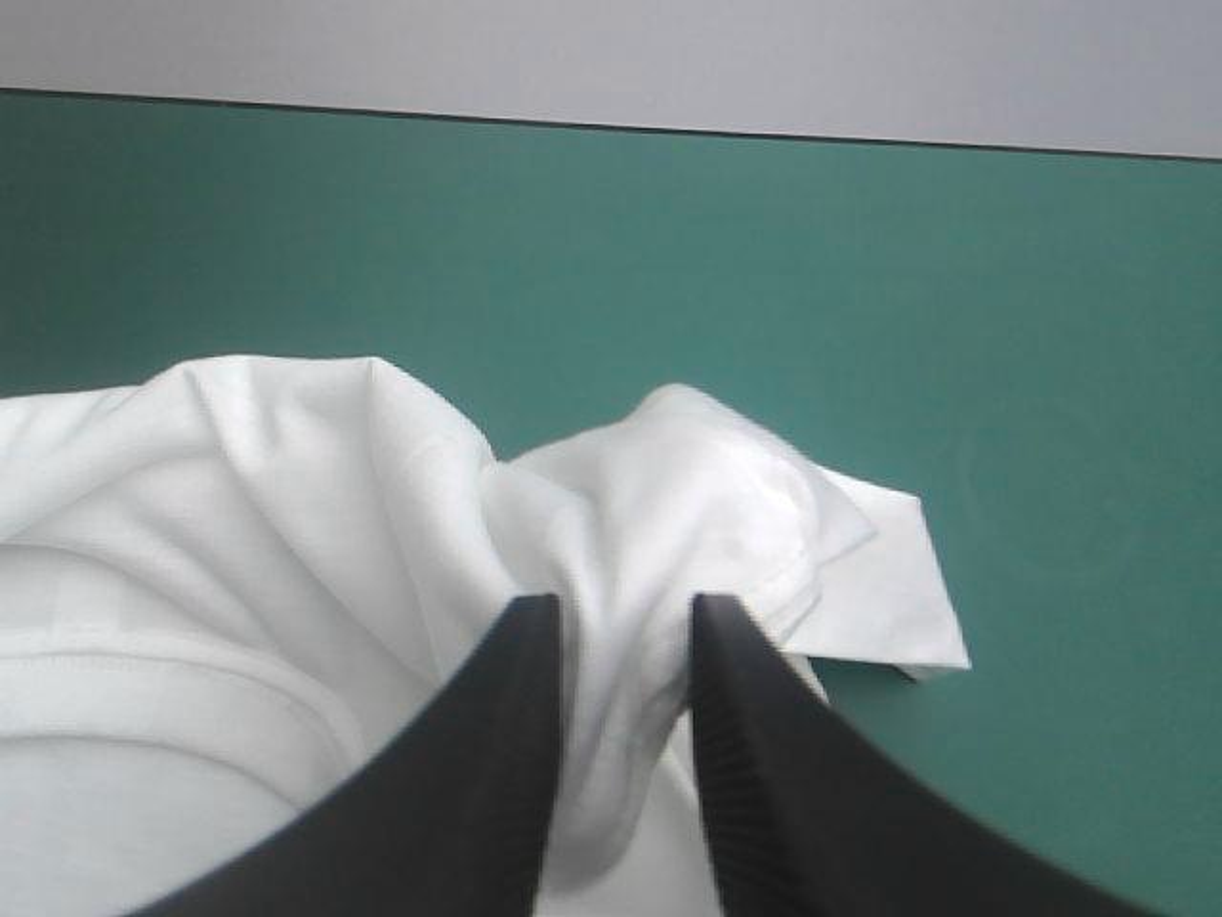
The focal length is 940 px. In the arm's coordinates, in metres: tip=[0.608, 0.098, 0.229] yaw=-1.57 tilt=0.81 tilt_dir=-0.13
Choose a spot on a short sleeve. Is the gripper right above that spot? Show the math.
Short sleeve: at (869, 575)
Spot straight below the gripper: (619, 661)
Error right in the image ≈ 0.095 m
Error up in the image ≈ 0.053 m
Image right, in the arm's axes = (cos(yaw), sin(yaw)) = (cos(-1.57), sin(-1.57)) = (0.001, -1.000)
Image up, in the arm's axes = (-sin(yaw), cos(yaw)) = (1.000, 0.001)
Move = error right * image right + error up * image up = 0.095 * (0.001, -1.000) + 0.053 * (1.000, 0.001) = (0.053, -0.095) m
Goal = tip + move = (0.608, 0.098) + (0.053, -0.095) = (0.661, 0.003) m
Distance to move = sqrt(0.053^2 + (-0.095)^2) = 0.109 m
Lined up (within 0.02 m)? 0.109 >= 0.02, so no
